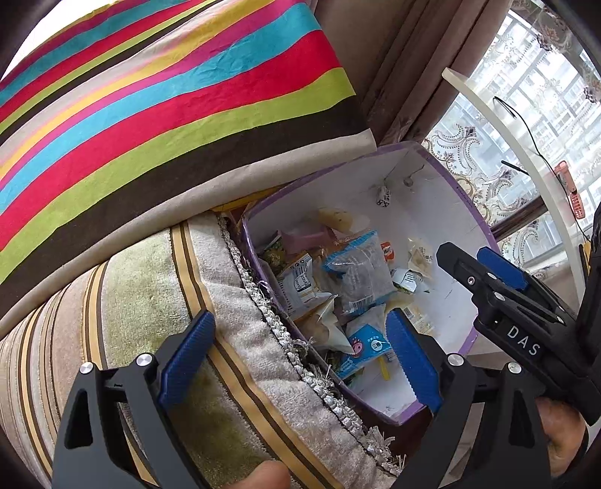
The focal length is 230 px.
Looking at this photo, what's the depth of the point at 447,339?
Close to 29.8 centimetres.

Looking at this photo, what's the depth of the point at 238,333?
Close to 11.0 centimetres.

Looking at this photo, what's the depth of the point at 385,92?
Close to 66.0 centimetres.

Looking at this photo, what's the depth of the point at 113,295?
Close to 9.9 centimetres.

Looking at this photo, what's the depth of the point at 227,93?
Close to 22.0 centimetres.

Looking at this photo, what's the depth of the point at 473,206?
Close to 28.5 centimetres.

